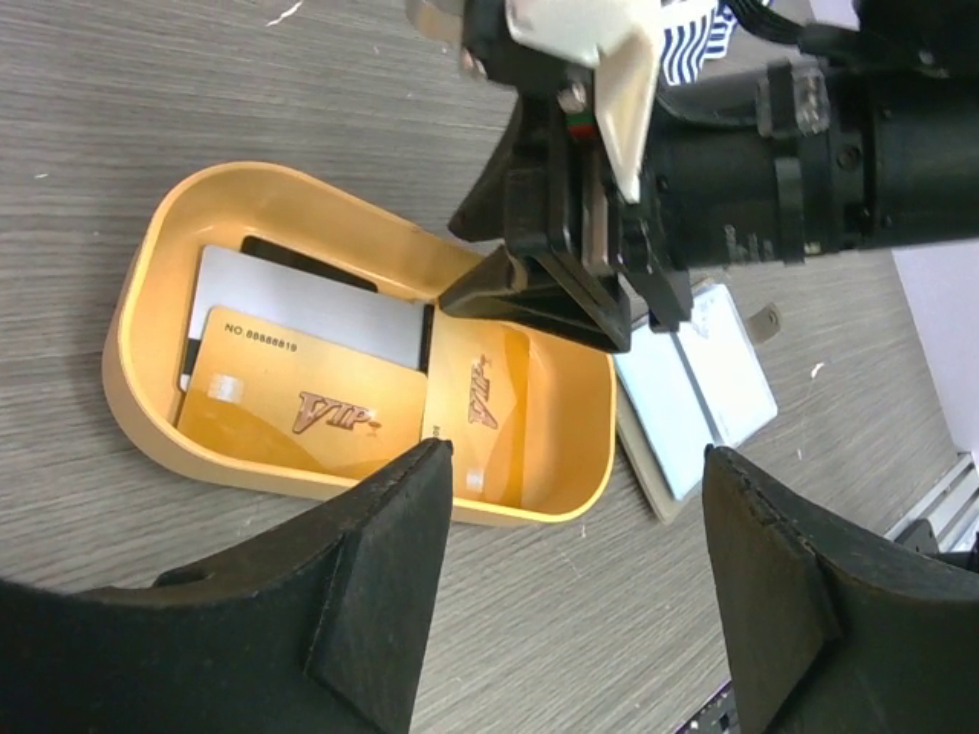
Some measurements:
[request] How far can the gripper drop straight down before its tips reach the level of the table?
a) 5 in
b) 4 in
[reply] a) 5 in
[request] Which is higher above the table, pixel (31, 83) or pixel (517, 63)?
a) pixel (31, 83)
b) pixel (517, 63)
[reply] b) pixel (517, 63)
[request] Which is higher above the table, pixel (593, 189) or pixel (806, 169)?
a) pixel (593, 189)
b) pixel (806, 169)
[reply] b) pixel (806, 169)
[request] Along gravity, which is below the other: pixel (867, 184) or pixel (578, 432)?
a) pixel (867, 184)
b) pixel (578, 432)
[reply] b) pixel (578, 432)
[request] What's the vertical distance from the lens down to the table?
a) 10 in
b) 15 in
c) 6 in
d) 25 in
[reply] a) 10 in
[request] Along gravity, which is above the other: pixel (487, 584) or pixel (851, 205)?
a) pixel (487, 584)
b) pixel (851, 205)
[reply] b) pixel (851, 205)
